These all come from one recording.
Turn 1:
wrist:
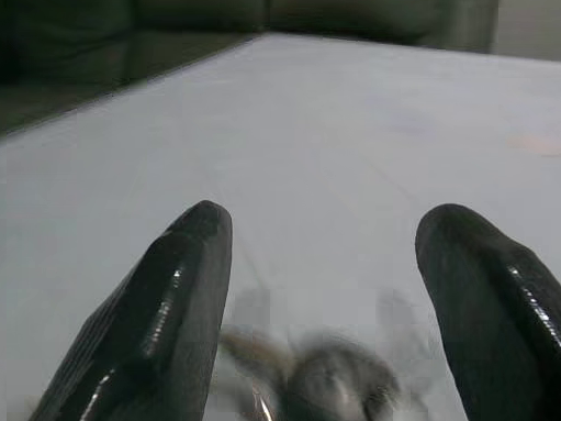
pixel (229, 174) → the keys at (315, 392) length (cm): 17.5
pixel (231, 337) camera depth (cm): 16.2
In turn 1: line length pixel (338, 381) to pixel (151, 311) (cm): 9.0
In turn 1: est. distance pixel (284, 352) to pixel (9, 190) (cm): 19.1
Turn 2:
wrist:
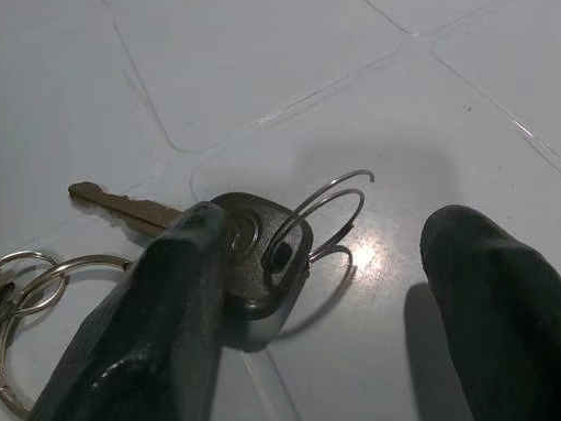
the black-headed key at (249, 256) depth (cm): 11.0
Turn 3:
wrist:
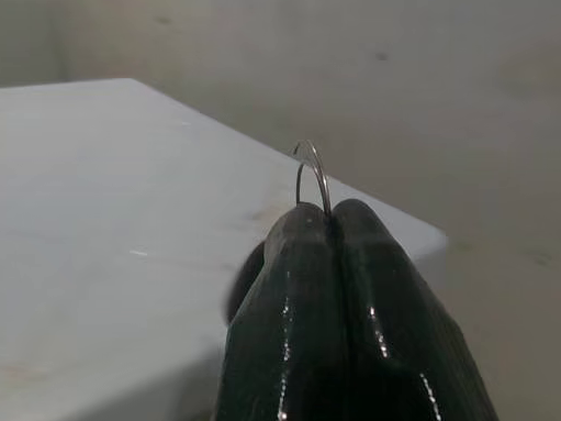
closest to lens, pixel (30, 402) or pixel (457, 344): pixel (457, 344)
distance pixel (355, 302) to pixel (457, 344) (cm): 1.5
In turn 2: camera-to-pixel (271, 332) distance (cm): 10.8
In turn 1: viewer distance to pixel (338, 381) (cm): 13.7
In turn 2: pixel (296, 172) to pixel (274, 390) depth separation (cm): 4.0
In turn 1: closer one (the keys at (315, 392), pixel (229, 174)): keys at (315, 392)
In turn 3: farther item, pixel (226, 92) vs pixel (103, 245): pixel (226, 92)
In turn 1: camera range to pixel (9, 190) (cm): 25.3
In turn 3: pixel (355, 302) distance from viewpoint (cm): 6.5
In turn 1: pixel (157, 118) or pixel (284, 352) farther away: pixel (157, 118)
